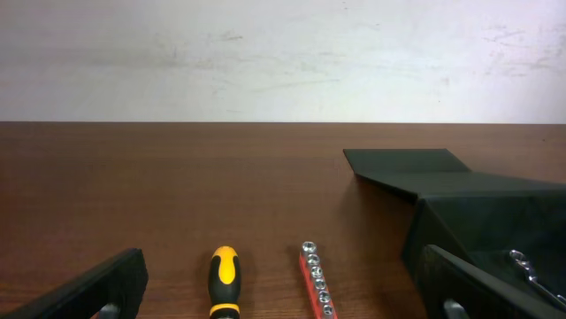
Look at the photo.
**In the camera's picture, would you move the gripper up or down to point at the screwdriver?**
Down, toward the screwdriver.

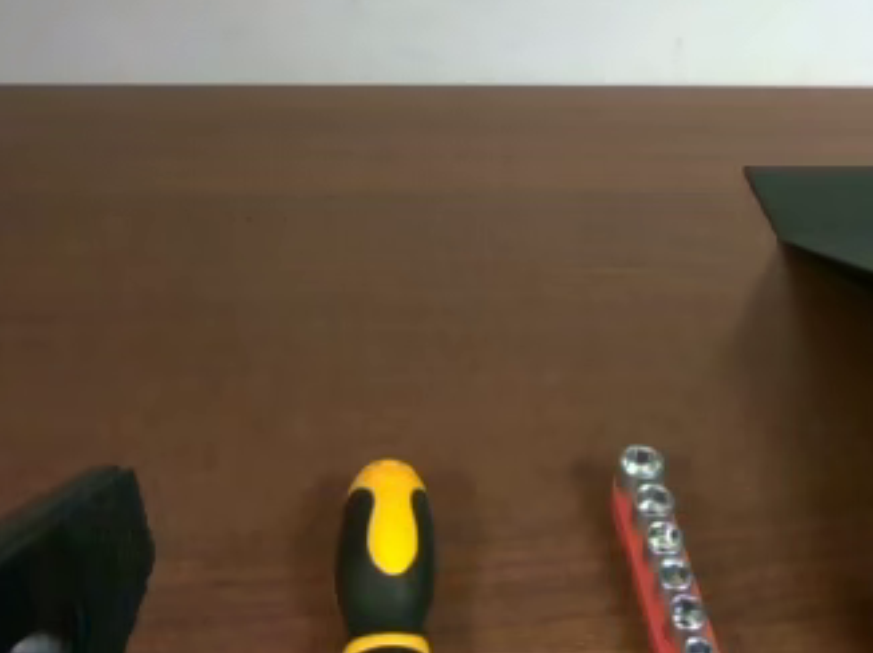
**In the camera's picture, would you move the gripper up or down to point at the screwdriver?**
Down, toward the screwdriver.

